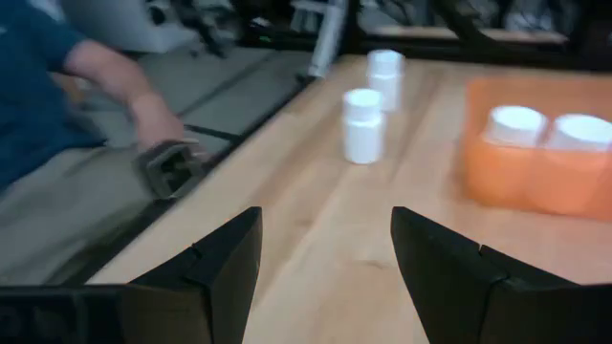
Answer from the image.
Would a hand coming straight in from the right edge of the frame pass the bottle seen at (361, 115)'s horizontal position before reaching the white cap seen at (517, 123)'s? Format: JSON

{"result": "no"}

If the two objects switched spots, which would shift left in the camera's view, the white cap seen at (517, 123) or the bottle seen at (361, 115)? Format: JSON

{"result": "the white cap"}

